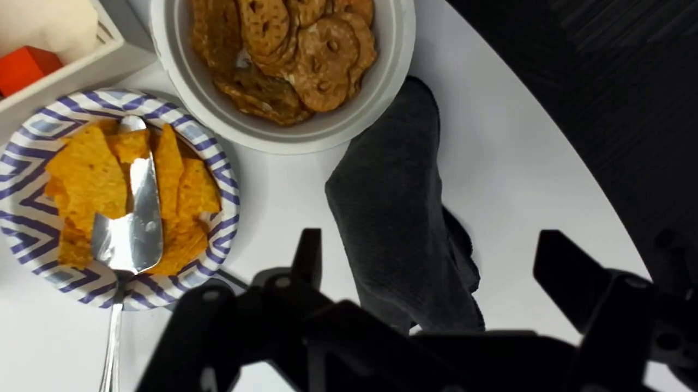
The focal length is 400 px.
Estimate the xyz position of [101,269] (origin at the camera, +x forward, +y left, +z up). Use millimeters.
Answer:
(284, 178, -51)

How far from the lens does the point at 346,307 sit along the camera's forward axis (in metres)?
0.096

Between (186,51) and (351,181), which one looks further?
(186,51)

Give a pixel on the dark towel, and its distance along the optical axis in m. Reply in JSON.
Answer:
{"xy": [389, 218], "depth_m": 0.199}

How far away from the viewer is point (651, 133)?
3.738 feet

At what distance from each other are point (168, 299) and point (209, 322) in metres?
0.211

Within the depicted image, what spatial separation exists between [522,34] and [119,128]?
1040mm

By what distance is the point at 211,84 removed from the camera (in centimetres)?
25.5

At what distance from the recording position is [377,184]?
0.683 feet

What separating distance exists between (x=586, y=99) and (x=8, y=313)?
1255mm

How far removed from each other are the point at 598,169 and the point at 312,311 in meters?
1.283

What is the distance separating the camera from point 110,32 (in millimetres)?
225

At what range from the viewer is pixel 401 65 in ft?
0.814

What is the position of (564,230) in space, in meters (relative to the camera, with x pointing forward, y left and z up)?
(0.349, -0.185, -0.028)

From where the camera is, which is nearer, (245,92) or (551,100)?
(245,92)

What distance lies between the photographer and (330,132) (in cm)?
25.4

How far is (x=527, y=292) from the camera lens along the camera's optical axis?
35.7 cm

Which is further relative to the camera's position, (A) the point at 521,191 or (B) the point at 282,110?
(A) the point at 521,191
